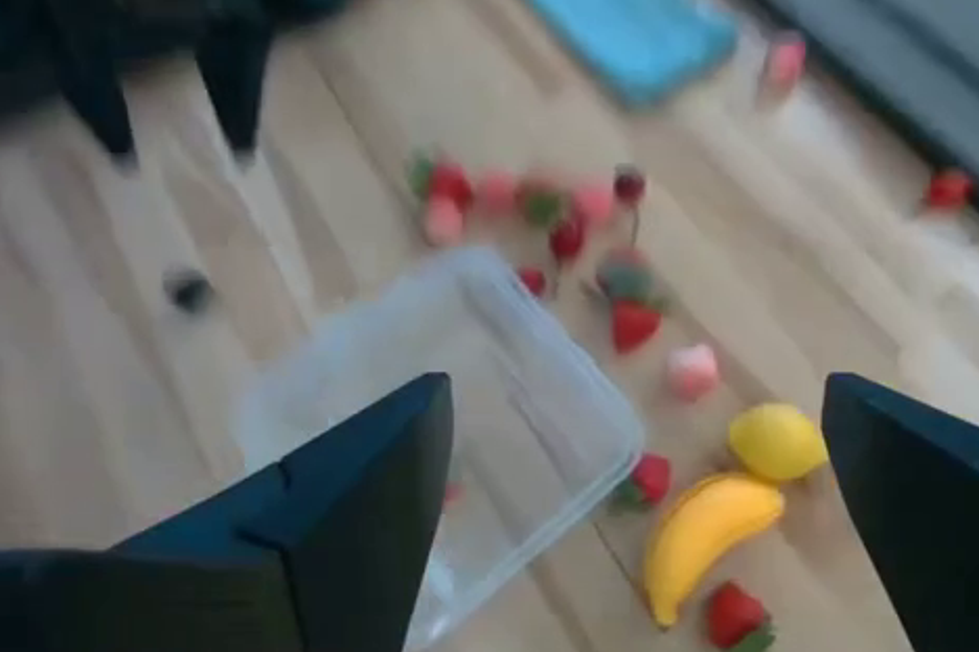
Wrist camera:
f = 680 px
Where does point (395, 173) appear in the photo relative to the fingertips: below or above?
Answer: Above.
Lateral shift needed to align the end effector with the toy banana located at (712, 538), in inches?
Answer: 2.1 inches to the right.
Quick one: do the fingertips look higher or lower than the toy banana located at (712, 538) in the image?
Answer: Higher.
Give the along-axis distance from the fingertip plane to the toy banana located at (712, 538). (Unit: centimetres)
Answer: Approx. 20.4 centimetres.
